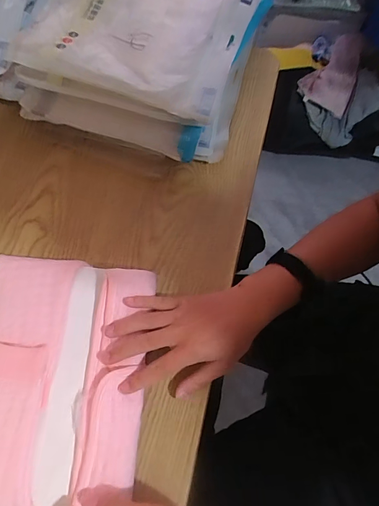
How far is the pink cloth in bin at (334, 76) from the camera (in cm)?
123.0
